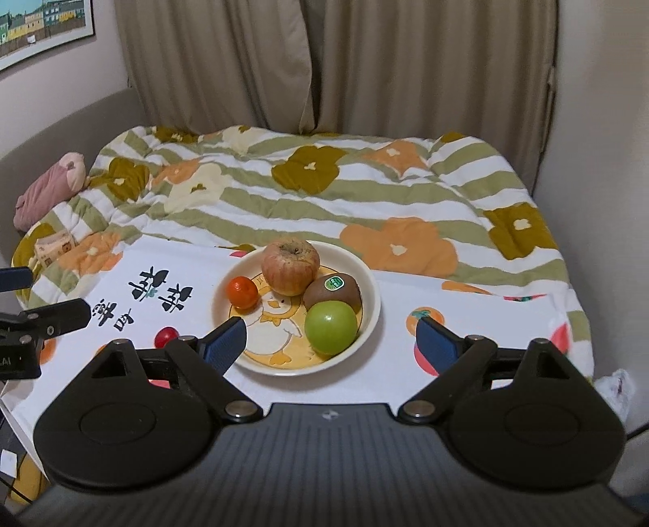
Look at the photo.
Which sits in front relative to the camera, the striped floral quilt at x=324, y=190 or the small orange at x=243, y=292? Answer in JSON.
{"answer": "small orange"}

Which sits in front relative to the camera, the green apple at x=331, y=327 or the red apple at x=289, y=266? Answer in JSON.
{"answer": "green apple"}

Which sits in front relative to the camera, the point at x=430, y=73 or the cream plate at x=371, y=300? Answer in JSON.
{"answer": "cream plate at x=371, y=300"}

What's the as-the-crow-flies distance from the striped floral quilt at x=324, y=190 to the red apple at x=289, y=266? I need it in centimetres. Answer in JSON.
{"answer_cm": 59.3}

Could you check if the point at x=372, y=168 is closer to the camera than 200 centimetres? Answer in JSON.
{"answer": true}

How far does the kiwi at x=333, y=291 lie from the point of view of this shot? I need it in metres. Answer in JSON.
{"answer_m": 0.328}

